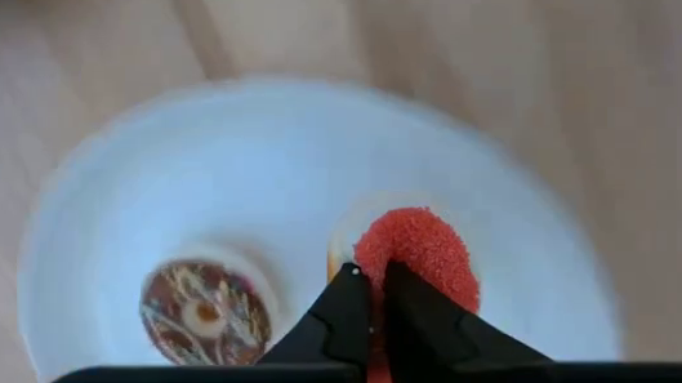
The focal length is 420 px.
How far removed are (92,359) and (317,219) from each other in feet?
0.376

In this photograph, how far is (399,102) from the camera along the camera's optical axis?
0.129m

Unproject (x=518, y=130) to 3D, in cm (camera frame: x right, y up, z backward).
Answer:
(5.4, 1.8, -12.8)

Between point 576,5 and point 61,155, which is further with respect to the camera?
point 61,155

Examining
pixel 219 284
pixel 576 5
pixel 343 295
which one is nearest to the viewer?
pixel 343 295

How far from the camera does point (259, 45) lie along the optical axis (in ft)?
0.424

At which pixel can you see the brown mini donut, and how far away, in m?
(204,311), 0.143 m

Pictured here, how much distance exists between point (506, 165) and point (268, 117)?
7.5cm

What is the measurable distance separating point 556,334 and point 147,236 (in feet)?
0.484

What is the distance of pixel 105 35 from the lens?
0.134 meters

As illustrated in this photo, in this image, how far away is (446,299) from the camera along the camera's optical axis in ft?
0.266

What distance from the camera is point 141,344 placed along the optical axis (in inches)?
6.47

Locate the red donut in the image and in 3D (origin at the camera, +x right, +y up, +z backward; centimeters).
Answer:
(414, 258), at (1.8, -1.7, -10.5)

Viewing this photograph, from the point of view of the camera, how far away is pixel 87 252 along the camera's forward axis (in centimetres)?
15.0

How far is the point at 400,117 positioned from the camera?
0.130 m

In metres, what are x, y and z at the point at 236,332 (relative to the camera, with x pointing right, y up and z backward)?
(-0.036, -0.049, -0.143)

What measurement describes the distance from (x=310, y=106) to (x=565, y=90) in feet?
0.245

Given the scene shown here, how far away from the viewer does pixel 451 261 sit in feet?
0.356

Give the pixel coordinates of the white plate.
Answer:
[120,195]

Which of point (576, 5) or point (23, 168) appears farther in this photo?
point (23, 168)
